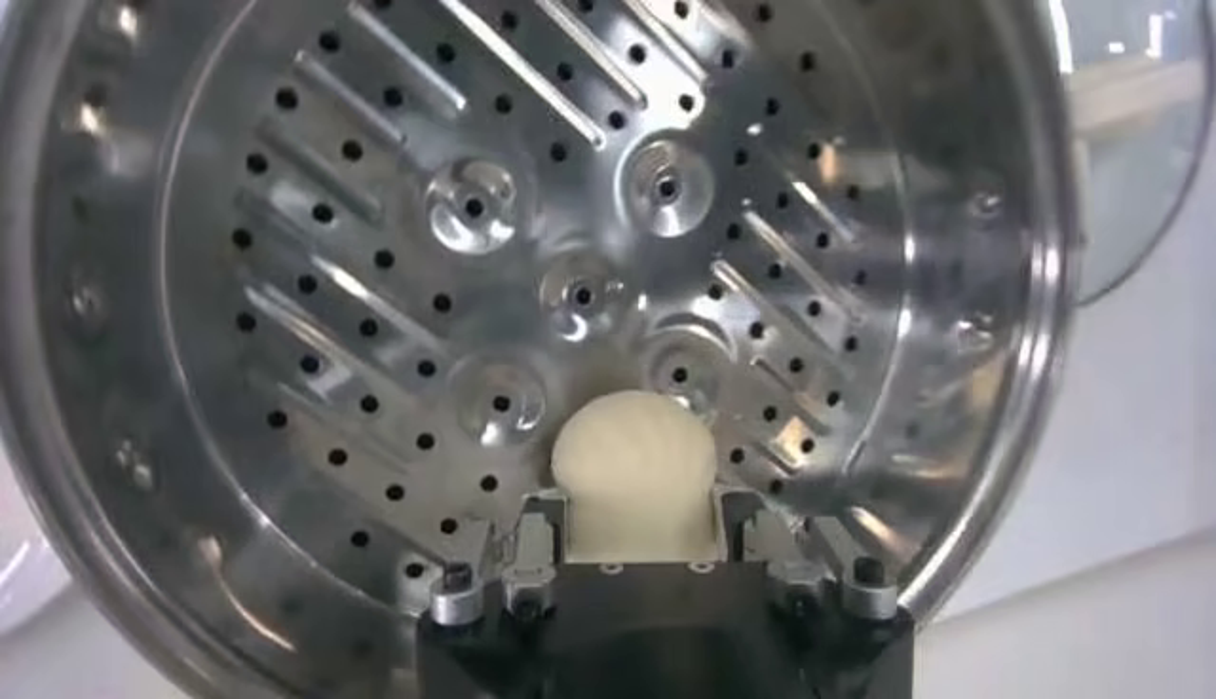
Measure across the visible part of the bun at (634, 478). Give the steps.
Actual size ~ 6.0 cm
Edge pixels: (556, 485), (717, 471)
Apparent size = sqrt((717 - 556)**2 + (485 - 471)**2) = 162 px
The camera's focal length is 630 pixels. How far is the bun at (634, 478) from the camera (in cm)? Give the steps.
Depth = focal length * actual size / apparent size = 630 * 6.0 / 162 = 23.3 cm
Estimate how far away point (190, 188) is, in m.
0.198
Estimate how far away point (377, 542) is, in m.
0.232
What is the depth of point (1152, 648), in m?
0.535
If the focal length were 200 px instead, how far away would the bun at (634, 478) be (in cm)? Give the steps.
Depth = focal length * actual size / apparent size = 200 * 6.0 / 162 = 7.4 cm
